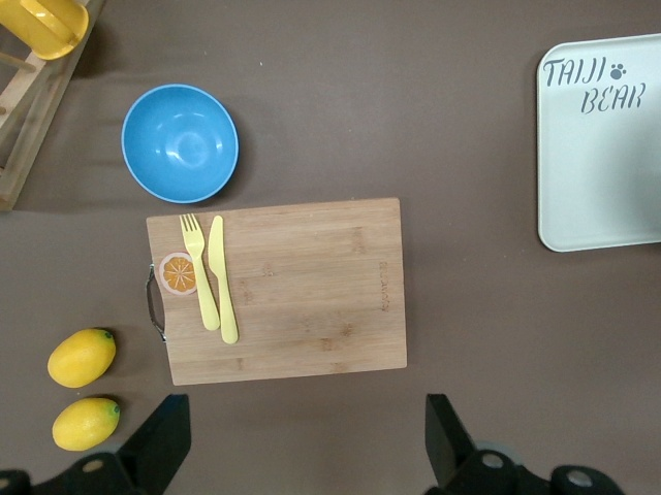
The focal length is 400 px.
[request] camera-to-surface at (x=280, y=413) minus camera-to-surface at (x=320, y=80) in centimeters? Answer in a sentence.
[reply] From the viewpoint, the surface at (x=280, y=413) is farther than the surface at (x=320, y=80) by approximately 7.7 centimeters.
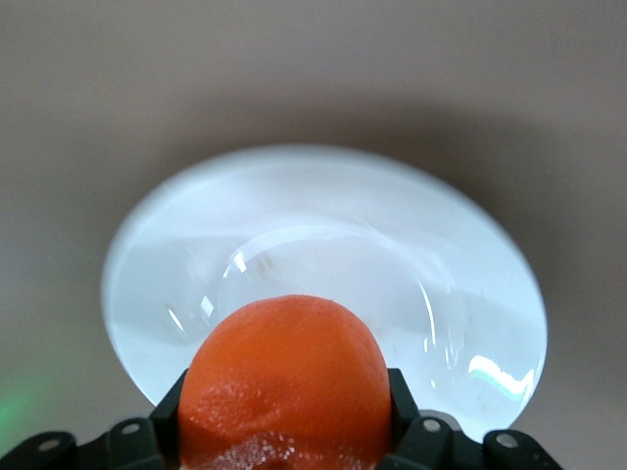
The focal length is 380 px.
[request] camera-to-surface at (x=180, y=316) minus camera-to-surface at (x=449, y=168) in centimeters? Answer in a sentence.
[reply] From the viewpoint, the surface at (x=180, y=316) is farther than the surface at (x=449, y=168) by approximately 4.6 centimeters.
